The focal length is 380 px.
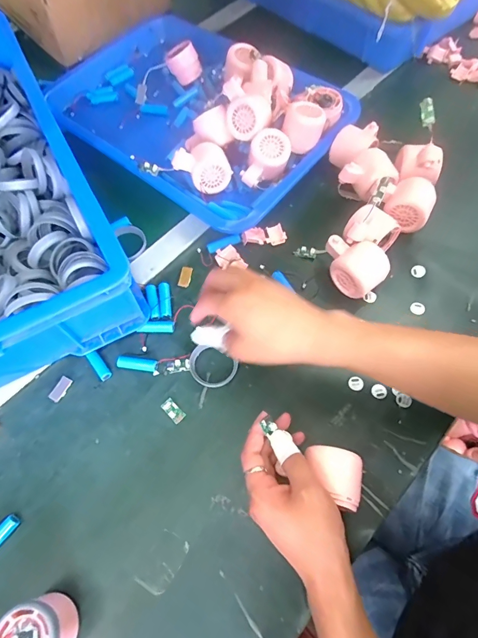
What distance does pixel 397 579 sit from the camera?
1.552 feet

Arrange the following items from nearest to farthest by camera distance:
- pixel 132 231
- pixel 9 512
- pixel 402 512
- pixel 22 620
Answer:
pixel 22 620, pixel 9 512, pixel 402 512, pixel 132 231

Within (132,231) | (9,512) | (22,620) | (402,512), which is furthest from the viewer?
(132,231)

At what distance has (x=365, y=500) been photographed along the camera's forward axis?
39.5cm

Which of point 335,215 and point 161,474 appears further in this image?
point 335,215

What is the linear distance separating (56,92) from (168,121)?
220mm

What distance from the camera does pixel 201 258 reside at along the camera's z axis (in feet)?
1.759

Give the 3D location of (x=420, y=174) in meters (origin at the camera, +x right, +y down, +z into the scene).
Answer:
(0.244, -0.194, 0.524)

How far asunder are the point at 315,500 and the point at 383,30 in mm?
680

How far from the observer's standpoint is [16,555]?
0.391m

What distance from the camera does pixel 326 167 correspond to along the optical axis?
573 mm

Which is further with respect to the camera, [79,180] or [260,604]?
[79,180]

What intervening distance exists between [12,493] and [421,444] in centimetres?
45.4

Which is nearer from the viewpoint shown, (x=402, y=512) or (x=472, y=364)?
(x=472, y=364)

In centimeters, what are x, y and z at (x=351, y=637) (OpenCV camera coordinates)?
(8.7, 24.7, 29.4)

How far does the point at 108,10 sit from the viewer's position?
707 mm

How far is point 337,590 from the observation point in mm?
306

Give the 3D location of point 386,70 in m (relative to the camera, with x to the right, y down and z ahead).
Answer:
(0.246, -0.414, 0.655)

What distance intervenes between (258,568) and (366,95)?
28.37 inches

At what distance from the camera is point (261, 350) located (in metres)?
0.367

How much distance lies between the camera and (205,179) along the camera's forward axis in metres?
0.553

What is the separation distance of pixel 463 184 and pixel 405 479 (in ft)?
1.821

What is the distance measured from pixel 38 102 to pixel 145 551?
22.03 inches
